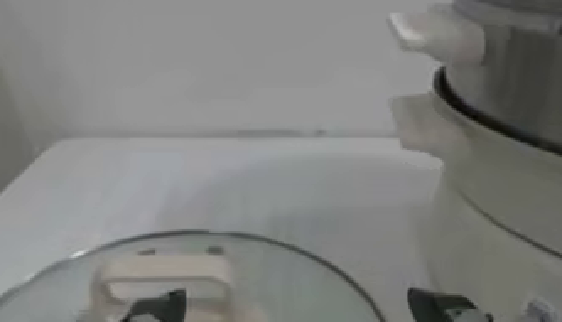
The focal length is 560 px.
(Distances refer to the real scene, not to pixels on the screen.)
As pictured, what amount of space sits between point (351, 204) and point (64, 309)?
273 millimetres

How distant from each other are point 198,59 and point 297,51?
120 millimetres

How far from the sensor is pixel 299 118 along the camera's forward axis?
69.4 cm

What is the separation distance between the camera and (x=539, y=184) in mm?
291

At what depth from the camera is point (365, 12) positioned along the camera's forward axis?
640mm

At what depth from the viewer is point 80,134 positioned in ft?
2.332

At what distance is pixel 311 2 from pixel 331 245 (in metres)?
0.302

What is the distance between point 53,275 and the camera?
0.429 meters

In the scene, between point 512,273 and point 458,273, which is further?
point 458,273

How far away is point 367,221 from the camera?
50.9 cm

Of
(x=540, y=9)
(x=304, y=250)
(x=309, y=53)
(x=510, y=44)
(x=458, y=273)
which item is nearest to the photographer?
(x=540, y=9)

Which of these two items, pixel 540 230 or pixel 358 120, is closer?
pixel 540 230

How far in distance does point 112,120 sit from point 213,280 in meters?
0.438

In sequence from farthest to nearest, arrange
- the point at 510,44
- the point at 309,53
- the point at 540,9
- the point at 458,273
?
the point at 309,53, the point at 458,273, the point at 510,44, the point at 540,9

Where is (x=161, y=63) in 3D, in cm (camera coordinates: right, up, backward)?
(-14.6, 11.9, -67.3)

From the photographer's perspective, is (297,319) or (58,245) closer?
(297,319)

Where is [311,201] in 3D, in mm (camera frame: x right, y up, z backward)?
(29, -40, -543)

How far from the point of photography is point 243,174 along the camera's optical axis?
600mm

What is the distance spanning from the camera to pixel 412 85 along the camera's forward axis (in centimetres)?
67.2

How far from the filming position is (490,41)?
11.83 inches

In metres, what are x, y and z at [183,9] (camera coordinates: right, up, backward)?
(-0.114, 0.177, -0.646)

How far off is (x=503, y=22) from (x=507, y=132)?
5.7cm

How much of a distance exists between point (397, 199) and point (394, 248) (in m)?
0.089
